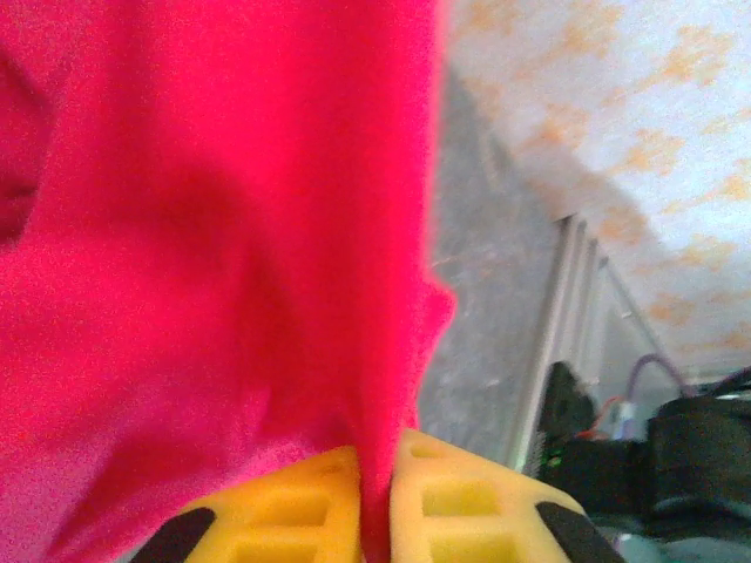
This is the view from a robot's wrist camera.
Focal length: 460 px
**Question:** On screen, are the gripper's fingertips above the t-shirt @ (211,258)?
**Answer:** no

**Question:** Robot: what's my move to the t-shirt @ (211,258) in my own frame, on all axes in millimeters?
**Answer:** 65 millimeters to the left, 2 millimeters up, 97 millimeters forward

